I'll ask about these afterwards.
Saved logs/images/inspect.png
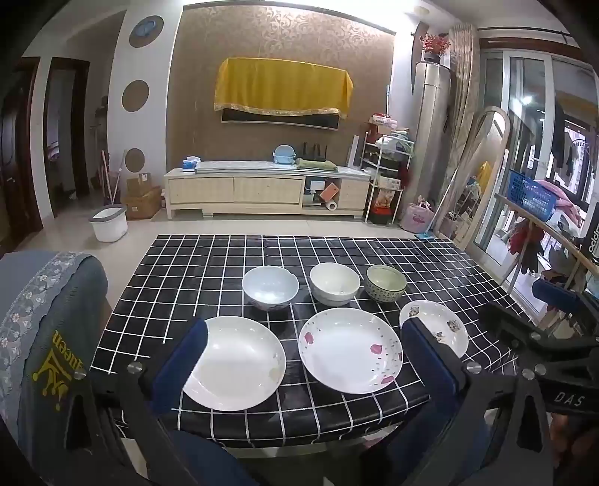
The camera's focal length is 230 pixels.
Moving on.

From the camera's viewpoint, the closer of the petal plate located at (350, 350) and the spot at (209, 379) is the spot at (209, 379).
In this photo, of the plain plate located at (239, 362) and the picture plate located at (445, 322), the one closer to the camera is the plain plate.
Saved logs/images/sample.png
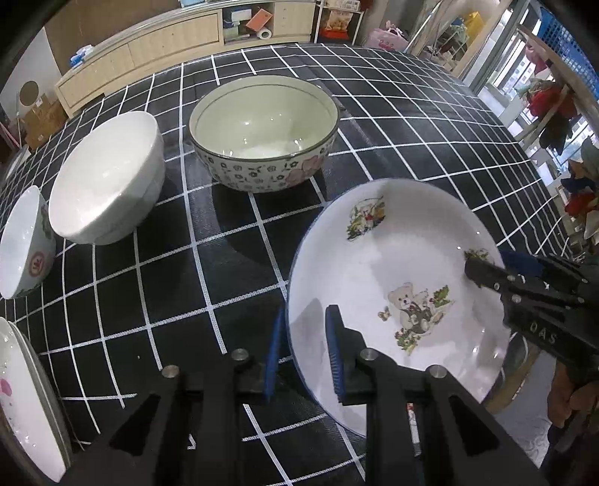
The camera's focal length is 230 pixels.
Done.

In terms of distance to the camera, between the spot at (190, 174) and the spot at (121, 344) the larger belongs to the spot at (190, 174).
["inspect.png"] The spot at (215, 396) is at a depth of 11.2 inches.
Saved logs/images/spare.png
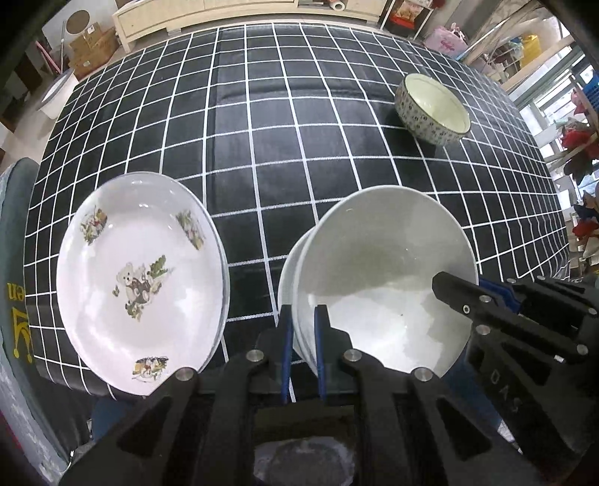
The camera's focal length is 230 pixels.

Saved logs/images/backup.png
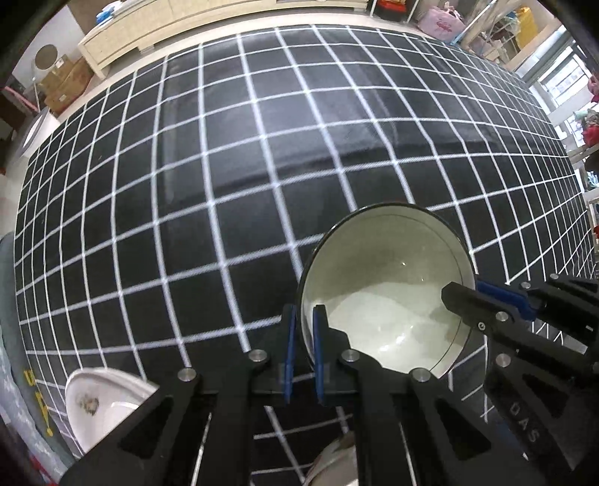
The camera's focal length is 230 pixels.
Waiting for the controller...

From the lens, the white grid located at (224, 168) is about 8.2 inches away.
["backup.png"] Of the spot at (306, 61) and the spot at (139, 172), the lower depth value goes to the spot at (139, 172).
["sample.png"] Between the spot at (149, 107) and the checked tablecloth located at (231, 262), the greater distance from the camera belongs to the spot at (149, 107).
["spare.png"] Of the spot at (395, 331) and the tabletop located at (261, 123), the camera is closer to the spot at (395, 331).
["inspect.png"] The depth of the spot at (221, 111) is 66.9 inches.
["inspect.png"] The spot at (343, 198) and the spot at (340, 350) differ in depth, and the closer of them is the spot at (340, 350).
